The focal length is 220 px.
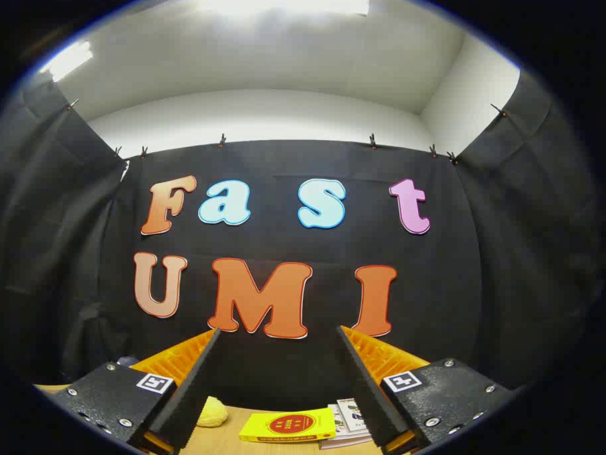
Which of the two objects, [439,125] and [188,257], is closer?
[188,257]

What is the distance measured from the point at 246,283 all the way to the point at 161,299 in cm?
39.1

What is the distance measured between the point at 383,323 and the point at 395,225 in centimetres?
45.1

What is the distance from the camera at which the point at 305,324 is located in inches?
27.75

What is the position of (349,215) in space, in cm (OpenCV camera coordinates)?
(18.7, -5.8, 87.2)

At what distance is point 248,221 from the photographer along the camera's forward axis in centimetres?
85.2

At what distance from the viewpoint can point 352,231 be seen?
84.4cm

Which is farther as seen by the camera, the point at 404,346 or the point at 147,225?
the point at 147,225

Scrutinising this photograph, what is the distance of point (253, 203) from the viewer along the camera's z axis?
88.4cm

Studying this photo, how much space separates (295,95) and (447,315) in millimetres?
2495

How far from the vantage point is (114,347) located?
23.44 inches

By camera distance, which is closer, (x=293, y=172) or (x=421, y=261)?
(x=421, y=261)

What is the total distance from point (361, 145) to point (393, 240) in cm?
58.0

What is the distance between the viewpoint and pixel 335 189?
91.2 cm

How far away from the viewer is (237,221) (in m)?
0.853

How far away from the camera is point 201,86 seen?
175.8 cm

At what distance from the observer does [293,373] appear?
63.0 cm

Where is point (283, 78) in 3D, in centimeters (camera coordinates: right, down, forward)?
(-15.3, -187.8, 185.1)

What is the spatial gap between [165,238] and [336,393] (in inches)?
40.78

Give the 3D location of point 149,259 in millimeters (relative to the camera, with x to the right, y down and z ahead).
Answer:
(-678, 153, 787)

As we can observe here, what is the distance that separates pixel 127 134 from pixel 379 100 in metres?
2.854
